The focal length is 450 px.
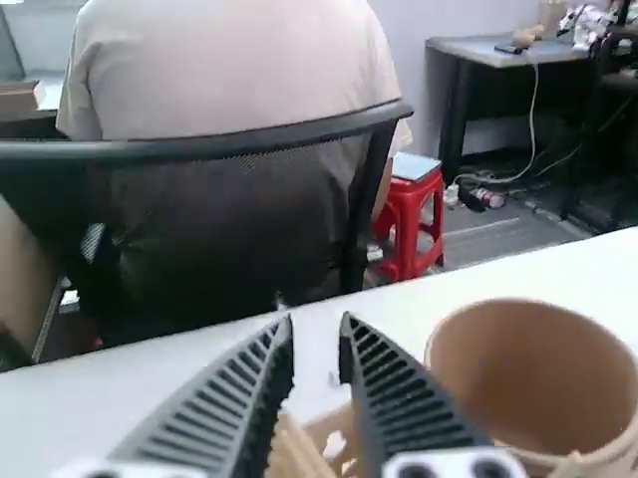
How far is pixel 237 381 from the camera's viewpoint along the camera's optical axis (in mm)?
95

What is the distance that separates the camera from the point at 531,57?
1.683 meters

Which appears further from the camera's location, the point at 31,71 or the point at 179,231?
the point at 31,71

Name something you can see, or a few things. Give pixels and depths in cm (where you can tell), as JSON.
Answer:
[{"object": "black chair", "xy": [200, 210], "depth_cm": 50.7}, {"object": "top cup", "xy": [528, 378]}]

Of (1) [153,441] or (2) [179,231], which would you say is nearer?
(1) [153,441]

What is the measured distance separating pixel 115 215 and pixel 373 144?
297 mm

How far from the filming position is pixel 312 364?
388mm

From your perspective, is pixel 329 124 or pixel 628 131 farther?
pixel 628 131

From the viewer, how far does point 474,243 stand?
1622mm

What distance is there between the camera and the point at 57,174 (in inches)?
17.68

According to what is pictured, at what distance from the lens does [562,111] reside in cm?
195.3

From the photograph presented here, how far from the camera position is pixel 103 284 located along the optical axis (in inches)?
22.75

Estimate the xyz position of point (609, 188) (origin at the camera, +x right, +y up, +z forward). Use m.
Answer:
(1.211, 0.180, 1.830)

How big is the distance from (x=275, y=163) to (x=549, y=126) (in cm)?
186.1

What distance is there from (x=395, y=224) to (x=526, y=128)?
113.9cm

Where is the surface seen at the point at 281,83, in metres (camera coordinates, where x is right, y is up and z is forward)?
(-0.031, 0.173, 0.524)

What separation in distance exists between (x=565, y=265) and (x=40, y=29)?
72.45 inches

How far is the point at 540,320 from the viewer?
190mm
